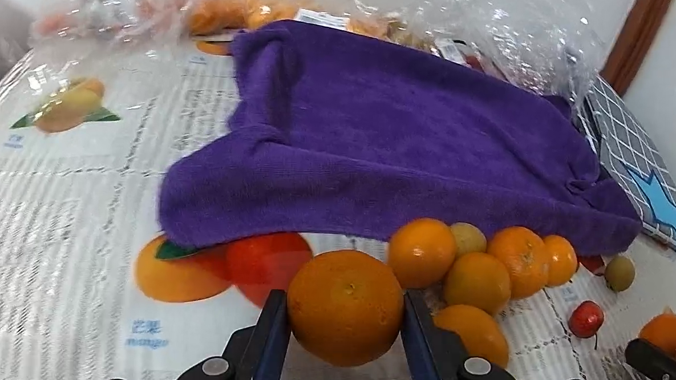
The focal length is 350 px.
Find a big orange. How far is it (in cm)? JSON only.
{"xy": [345, 299], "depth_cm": 10.4}
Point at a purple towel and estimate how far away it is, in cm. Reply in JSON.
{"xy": [352, 134], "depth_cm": 24.0}
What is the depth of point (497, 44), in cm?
40.0
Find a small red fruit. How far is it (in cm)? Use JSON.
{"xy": [586, 318], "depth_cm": 16.6}
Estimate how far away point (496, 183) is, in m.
0.253
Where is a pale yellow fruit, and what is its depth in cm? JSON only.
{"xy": [469, 238], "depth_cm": 17.8}
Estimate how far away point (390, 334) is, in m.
0.106
